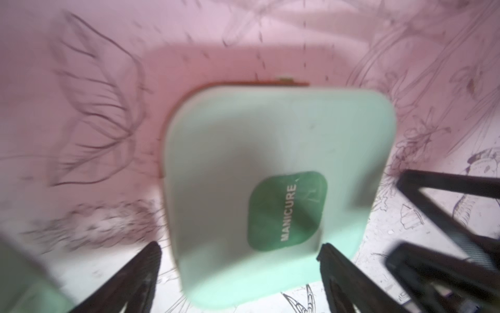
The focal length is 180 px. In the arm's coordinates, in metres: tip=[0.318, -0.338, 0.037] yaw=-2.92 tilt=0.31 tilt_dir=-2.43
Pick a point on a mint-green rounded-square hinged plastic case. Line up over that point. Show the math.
Mint-green rounded-square hinged plastic case: at (278, 201)
Spot straight below the gripper: (241, 253)
Error right in the image ~ 0.015 m
Error up in the image ~ 0.032 m
Image right, in the arm's axes = (cos(yaw), sin(yaw)) = (cos(-2.92), sin(-2.92)) = (-0.976, -0.220)
Image up, in the arm's axes = (-sin(yaw), cos(yaw)) = (0.220, -0.976)
Move = error right * image right + error up * image up = 0.015 * (-0.976, -0.220) + 0.032 * (0.220, -0.976) = (-0.008, -0.035) m
Target = tip + move = (0.318, -0.338) + (-0.008, -0.035) = (0.310, -0.373) m
Distance to move = sqrt((-0.008)**2 + (-0.035)**2) = 0.036 m
Lined up before the move (within 0.02 m)? 0.036 >= 0.02, so no
